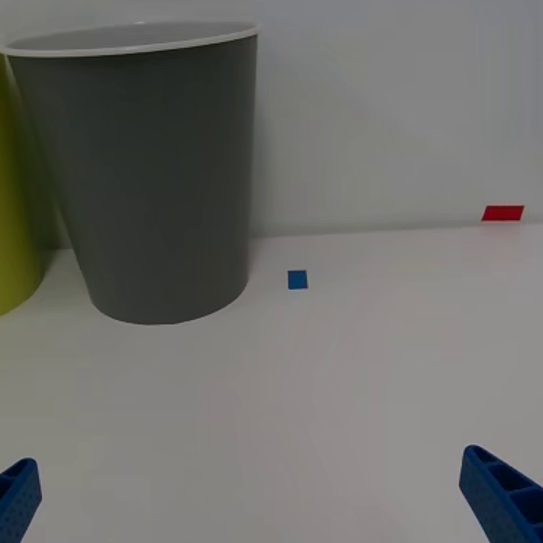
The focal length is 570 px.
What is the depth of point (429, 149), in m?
0.610
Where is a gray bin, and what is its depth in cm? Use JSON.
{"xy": [148, 161], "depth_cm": 41.9}
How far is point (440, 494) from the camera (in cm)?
33.5
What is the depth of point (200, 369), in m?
0.450
